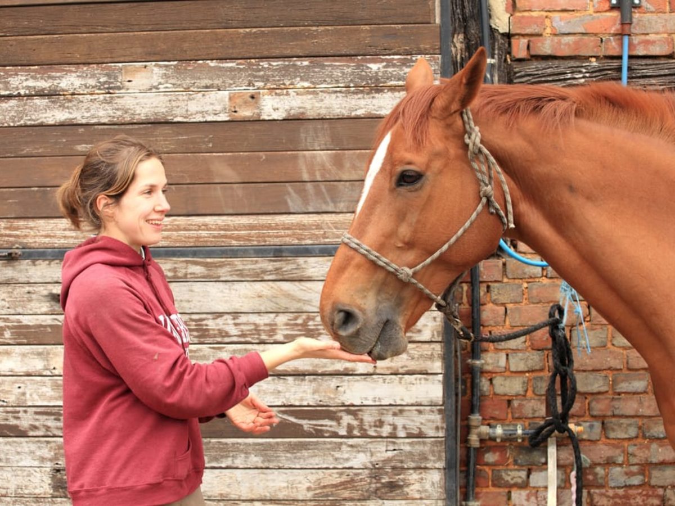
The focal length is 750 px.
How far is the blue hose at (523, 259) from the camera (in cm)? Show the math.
Edges: (498, 243), (545, 267)
Real size: about 22.7 cm
Apparent size = sqrt((545 - 498)^2 + (267 - 243)^2) = 53 px
Depth = focal length * real size / apparent size = 750 * 22.7 / 53 = 321.2 cm
